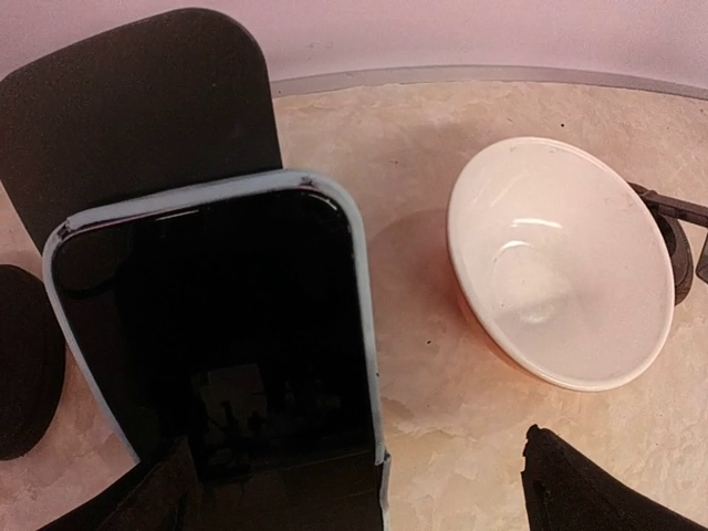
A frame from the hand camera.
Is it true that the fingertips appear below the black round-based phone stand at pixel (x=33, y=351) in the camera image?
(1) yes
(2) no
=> 1
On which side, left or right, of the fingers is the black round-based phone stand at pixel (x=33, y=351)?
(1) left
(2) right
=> 1
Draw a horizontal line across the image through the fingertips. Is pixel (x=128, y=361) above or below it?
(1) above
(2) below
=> 1
